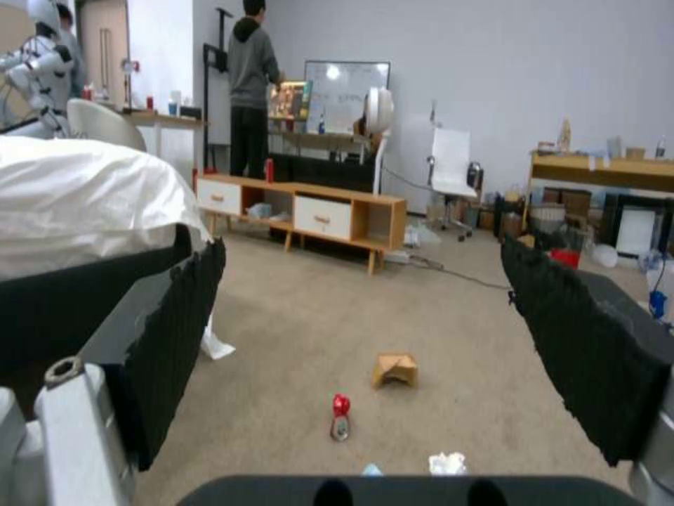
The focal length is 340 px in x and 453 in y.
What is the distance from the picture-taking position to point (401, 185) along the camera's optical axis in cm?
494.4

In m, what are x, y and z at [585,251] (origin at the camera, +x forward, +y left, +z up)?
(3.386, -2.474, -0.018)

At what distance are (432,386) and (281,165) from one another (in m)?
1.930

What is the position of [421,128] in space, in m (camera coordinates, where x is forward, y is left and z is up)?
(4.819, -1.179, 1.295)

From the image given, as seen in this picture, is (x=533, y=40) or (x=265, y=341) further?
(x=533, y=40)

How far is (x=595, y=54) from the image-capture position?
3.872 m

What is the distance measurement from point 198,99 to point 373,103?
8.521 ft

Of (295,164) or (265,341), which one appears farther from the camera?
(295,164)

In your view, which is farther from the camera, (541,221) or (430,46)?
(430,46)

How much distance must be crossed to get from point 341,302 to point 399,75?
147.58 inches

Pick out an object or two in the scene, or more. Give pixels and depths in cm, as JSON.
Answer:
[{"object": "can", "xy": [341, 416], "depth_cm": 96.5}]

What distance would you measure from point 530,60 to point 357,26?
2339 mm

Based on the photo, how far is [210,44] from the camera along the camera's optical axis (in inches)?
171.32

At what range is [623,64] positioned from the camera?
378.4cm

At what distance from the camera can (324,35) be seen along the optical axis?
5.199 metres

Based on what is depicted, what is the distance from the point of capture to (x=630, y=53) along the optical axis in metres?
3.747

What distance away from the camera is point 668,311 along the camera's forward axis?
185.6cm

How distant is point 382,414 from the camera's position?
1.058 metres
